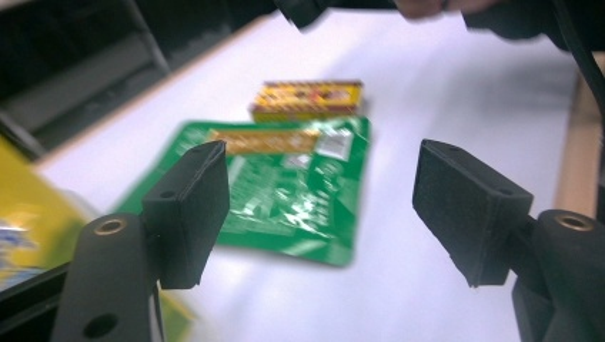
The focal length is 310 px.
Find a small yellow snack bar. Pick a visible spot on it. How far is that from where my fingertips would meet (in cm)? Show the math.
Where the fingertips would meet: at (316, 157), depth ≈ 10.8 cm
Small yellow snack bar: at (307, 100), depth ≈ 34.6 cm
Ahead = object depth - fingertip depth = 34.6 - 10.8 = 23.8 cm
Right of the fingertips ≈ 0.1 cm
Down from the fingertips ≈ -7.5 cm
Total distance = √(ahead² + right² + down²) = √(23.8² + 0.1² + (-7.5)²) = 25.0 cm
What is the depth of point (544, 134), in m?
0.28
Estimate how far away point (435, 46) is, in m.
0.44
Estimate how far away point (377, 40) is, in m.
0.48
